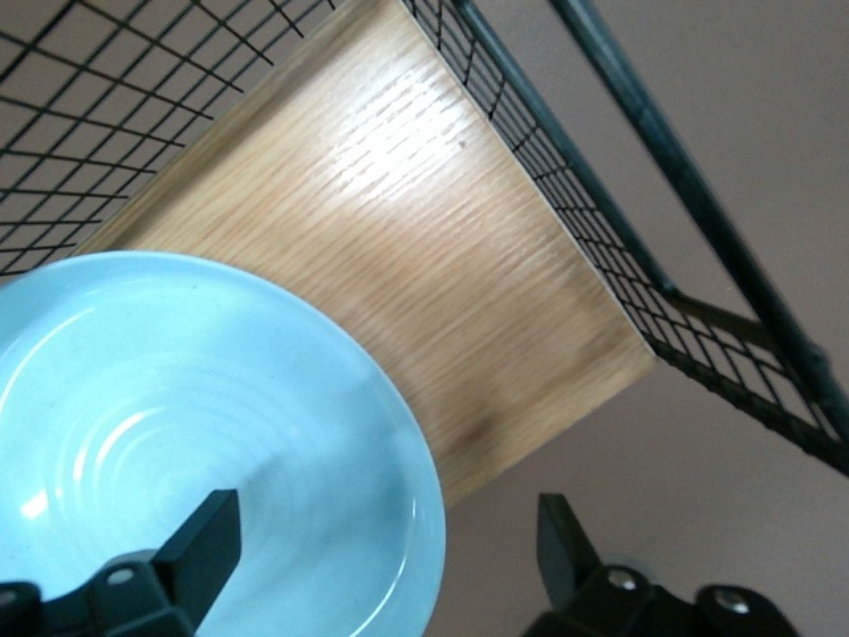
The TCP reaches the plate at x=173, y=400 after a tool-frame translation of 8 centimeters left, 3 centimeters up and 1 centimeter forward.
